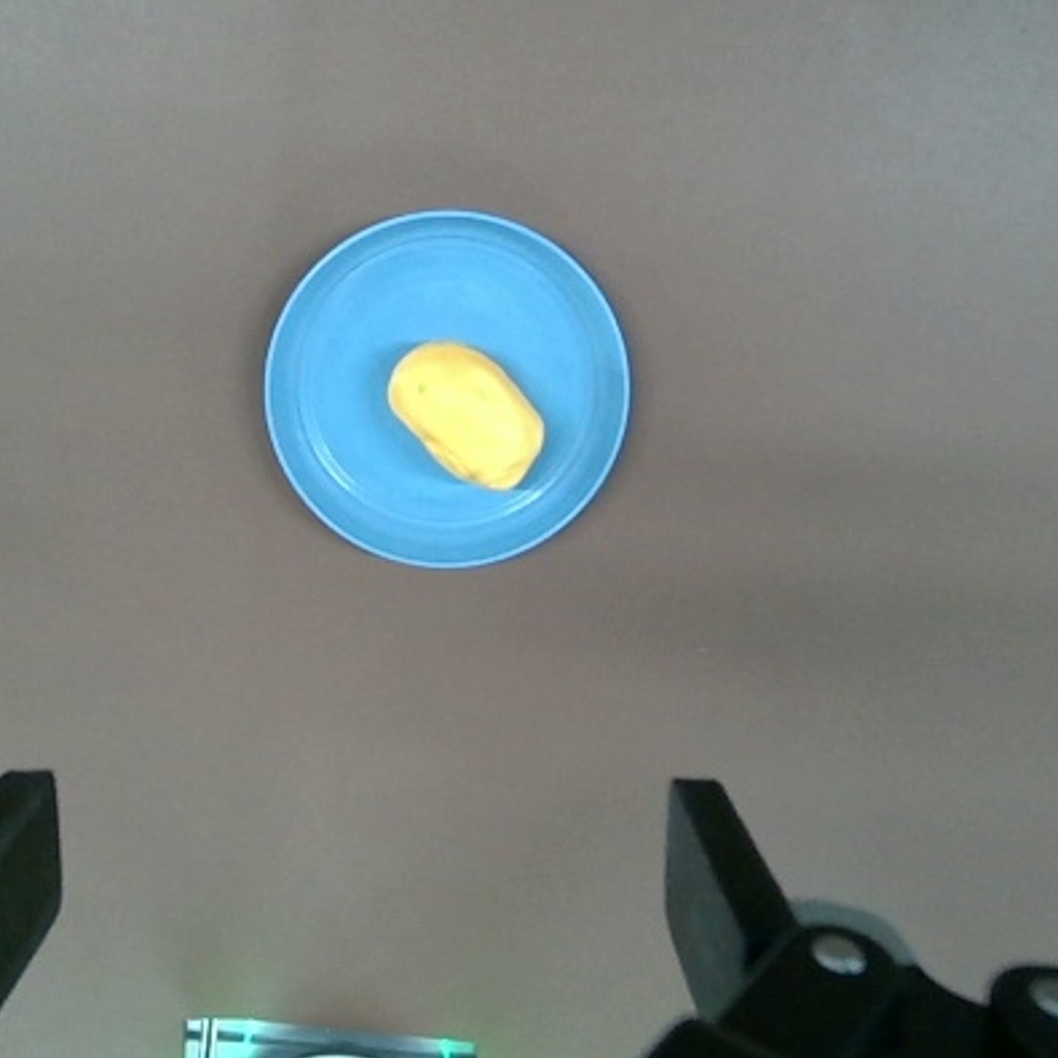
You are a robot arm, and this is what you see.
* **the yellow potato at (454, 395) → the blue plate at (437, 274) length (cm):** 7
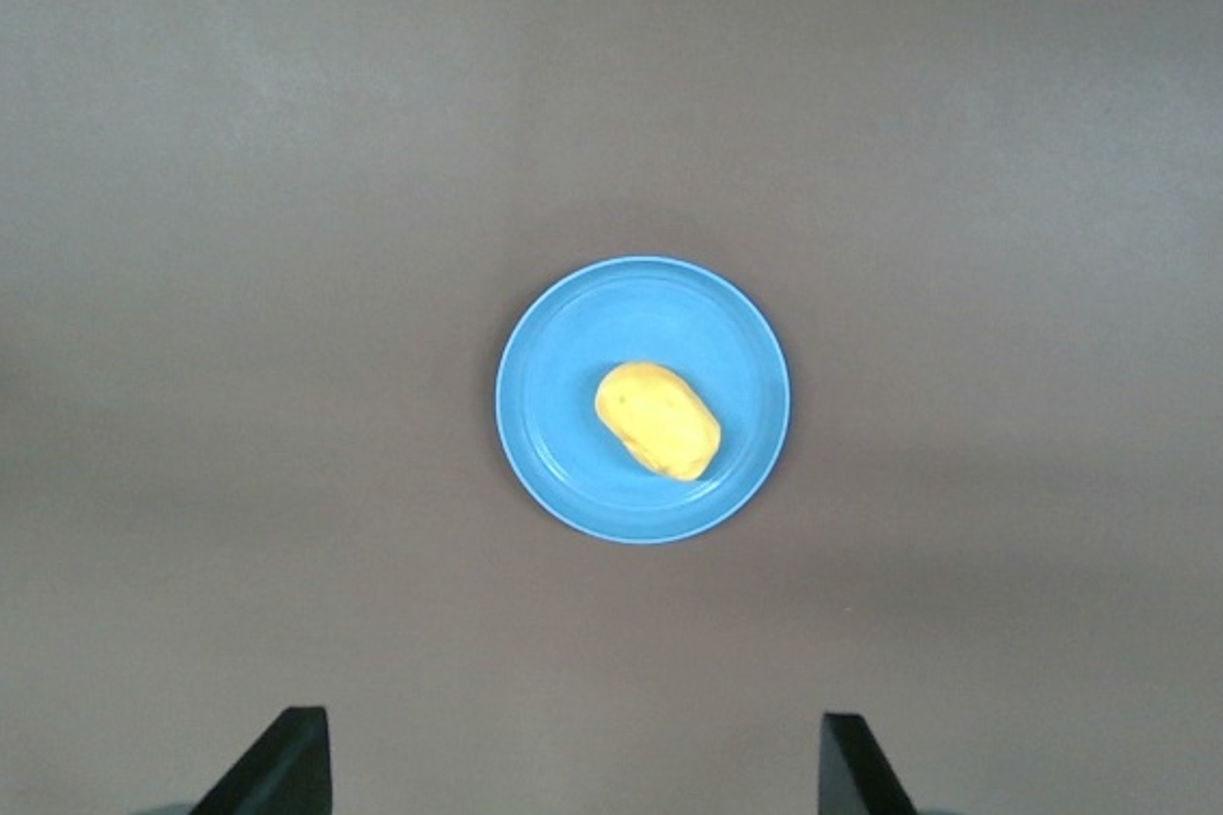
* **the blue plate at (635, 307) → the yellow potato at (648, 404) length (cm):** 7
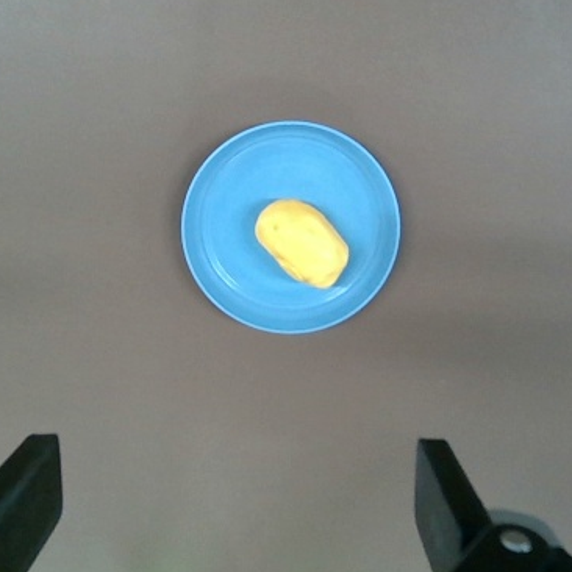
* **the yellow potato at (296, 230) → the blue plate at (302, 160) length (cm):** 7
